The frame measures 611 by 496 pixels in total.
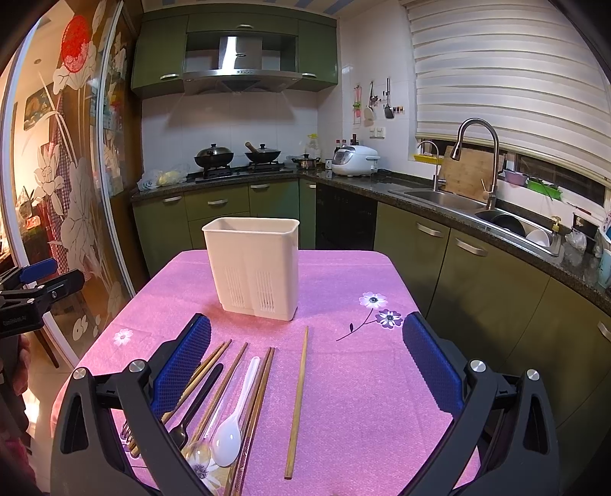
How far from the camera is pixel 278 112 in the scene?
200.7 cm

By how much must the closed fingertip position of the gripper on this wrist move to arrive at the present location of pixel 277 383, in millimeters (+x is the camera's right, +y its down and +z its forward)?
(-35, 133, 139)

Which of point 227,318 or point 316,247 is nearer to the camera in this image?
point 227,318

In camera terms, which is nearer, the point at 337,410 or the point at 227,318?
the point at 337,410

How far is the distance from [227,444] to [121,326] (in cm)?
31.6

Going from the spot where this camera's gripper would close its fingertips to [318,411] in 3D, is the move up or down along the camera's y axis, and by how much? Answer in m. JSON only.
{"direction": "down", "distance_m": 0.151}

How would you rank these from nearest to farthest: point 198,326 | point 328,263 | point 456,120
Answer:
1. point 198,326
2. point 328,263
3. point 456,120

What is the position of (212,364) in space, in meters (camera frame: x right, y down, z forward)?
(-0.129, 0.160, 0.290)

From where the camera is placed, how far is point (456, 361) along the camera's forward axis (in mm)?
66

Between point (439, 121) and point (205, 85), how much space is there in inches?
69.55

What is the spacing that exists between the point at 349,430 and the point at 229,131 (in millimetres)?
2254

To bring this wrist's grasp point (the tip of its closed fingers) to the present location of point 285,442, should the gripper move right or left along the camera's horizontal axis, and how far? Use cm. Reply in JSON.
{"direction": "left", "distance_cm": 2.0}

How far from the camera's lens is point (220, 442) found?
0.586ft

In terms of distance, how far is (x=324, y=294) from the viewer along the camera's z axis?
452mm

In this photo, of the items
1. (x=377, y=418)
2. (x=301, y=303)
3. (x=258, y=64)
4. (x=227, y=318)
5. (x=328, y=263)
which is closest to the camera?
(x=377, y=418)

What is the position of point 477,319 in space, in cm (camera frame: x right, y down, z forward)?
(60.7, 23.6, 63.0)

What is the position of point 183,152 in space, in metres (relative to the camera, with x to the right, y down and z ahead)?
(-1.073, -0.892, 1.777)

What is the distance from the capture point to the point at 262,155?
1785 millimetres

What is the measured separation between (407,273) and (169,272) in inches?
35.34

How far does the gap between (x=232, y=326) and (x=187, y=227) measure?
1414 millimetres

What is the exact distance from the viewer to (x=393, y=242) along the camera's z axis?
100.8cm

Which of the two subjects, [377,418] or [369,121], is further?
[369,121]

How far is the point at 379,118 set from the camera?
1559 mm

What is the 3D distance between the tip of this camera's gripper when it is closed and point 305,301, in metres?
0.309

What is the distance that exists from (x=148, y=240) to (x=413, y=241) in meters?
1.679

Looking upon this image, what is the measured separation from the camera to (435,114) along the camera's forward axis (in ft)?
3.864

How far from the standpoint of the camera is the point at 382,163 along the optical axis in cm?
166.7
